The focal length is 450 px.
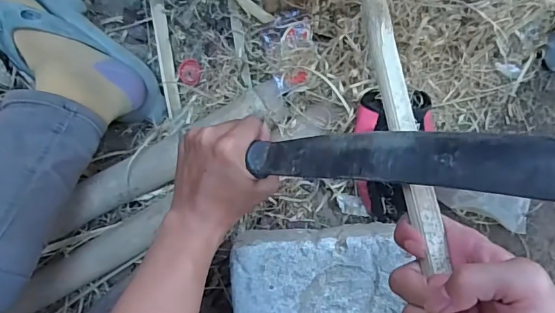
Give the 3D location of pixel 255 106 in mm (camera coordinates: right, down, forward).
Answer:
(-27, -60, 551)

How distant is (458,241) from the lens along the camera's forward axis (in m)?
0.297

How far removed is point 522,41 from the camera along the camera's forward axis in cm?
55.9

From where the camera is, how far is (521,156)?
10.10 inches

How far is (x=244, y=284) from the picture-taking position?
47.0 cm

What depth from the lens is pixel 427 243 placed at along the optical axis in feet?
0.984

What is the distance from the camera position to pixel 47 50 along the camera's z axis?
522 mm

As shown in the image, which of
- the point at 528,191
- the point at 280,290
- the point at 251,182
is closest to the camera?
the point at 528,191

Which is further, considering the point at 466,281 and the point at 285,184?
the point at 285,184

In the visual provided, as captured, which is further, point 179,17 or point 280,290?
point 179,17

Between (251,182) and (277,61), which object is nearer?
(251,182)

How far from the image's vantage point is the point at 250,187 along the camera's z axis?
1.299ft

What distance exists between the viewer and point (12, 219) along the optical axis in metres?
0.432

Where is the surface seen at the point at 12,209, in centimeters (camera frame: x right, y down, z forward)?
(-25.9, 5.2, 43.3)

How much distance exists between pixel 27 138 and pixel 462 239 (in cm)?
42.9

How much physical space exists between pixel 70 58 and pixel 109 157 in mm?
152

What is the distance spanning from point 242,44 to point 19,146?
0.959 feet

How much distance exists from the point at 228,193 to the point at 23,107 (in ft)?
0.871

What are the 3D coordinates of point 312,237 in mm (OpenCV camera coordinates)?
(37, 87, 486)

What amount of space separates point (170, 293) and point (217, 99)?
302mm

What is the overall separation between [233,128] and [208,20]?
28.9 cm

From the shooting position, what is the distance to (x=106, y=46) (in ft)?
1.893

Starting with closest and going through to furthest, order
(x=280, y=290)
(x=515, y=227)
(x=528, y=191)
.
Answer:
(x=528, y=191)
(x=280, y=290)
(x=515, y=227)
